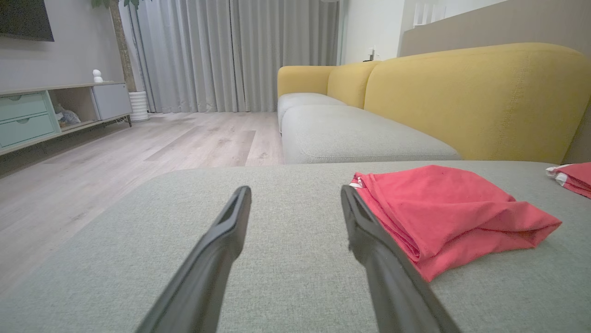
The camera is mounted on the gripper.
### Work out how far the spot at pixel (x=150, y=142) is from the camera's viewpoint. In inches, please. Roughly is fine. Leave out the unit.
80

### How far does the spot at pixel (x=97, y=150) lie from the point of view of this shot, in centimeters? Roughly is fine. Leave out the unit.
179

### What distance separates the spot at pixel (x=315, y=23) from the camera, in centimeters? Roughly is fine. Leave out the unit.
331

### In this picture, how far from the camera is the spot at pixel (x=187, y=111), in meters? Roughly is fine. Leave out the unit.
3.63

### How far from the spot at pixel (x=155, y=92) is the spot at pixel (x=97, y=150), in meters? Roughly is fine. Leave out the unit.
2.09

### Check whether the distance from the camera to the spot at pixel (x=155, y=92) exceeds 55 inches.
yes

